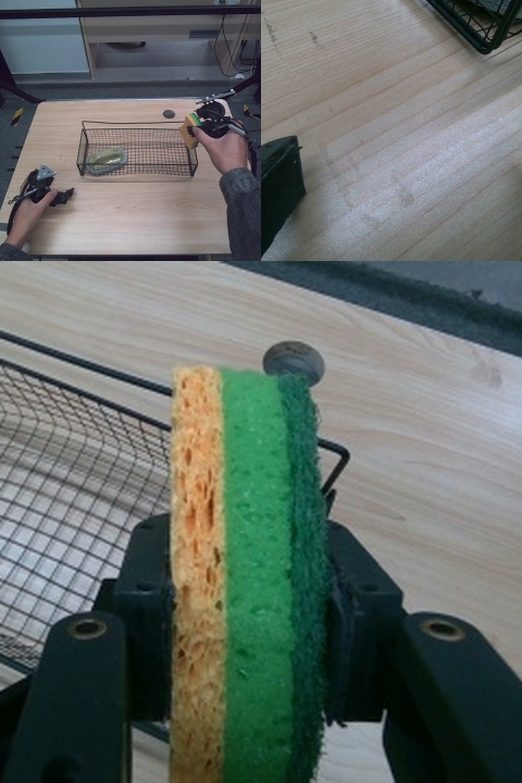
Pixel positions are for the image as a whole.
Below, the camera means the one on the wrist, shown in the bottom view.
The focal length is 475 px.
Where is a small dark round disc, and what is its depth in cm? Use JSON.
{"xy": [294, 362], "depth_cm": 38.0}
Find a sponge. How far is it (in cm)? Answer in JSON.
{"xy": [246, 564], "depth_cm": 7.8}
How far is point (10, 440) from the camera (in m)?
0.345
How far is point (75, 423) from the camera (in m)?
0.351
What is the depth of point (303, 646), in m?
0.076
